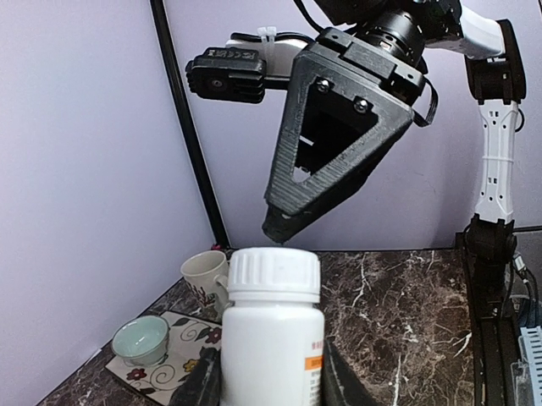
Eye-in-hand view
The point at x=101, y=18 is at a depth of 589 millimeters.
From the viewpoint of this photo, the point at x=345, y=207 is 752 millimeters away.
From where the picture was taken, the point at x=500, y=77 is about 304 millimeters away.
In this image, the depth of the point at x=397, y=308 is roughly 472 millimeters.
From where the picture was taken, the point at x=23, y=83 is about 434 millimeters away.
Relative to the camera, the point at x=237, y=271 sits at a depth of 85 millimeters.
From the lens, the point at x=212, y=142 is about 870 millimeters away.
